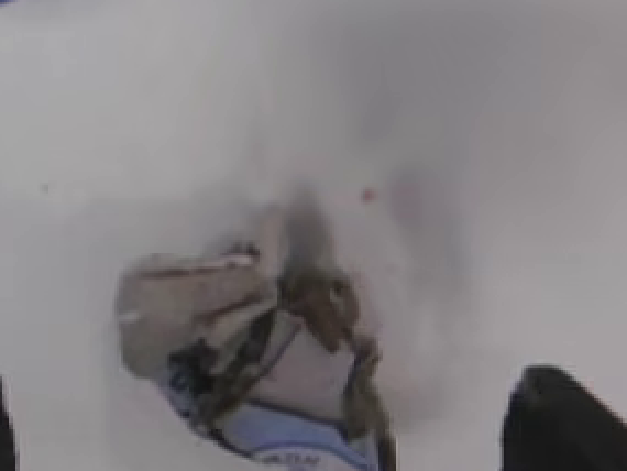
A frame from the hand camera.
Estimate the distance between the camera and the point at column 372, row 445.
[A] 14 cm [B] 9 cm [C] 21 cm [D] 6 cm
[A] 14 cm
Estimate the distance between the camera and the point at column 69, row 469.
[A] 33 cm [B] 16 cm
[B] 16 cm
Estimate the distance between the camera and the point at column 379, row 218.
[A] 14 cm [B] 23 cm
[A] 14 cm
